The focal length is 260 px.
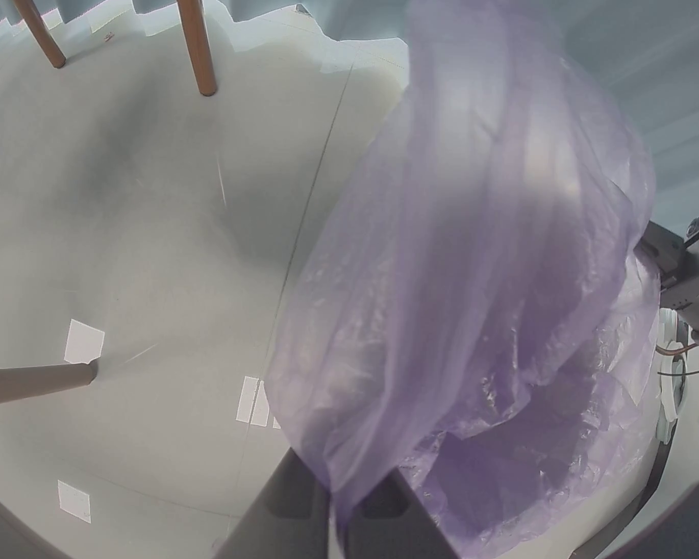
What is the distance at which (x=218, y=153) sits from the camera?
12.07 inches

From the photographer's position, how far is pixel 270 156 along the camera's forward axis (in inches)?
12.91

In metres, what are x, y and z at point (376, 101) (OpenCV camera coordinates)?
(0.050, -0.300, 0.396)

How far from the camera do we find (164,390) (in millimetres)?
252

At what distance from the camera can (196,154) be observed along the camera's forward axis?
0.297 m

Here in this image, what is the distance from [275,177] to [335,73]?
0.237m

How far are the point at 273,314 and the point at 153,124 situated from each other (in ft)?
1.055

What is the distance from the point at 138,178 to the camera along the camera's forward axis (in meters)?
0.270

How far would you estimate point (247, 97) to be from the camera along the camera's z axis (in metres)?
0.328

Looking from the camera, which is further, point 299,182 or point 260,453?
point 299,182

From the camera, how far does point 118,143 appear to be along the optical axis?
10.34 inches

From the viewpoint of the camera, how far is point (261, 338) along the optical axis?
29.9 cm

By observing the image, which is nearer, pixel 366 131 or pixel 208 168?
pixel 208 168

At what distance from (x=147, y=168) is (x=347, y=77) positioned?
349 millimetres

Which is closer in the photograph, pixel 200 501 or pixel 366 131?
pixel 200 501

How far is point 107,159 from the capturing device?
25.7 cm

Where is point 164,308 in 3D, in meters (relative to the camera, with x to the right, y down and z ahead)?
(-0.217, 0.034, 0.267)

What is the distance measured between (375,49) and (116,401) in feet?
2.338

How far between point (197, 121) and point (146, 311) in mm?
268

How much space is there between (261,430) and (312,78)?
0.521 m

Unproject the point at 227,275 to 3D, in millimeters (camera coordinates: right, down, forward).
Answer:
(-144, -5, 295)
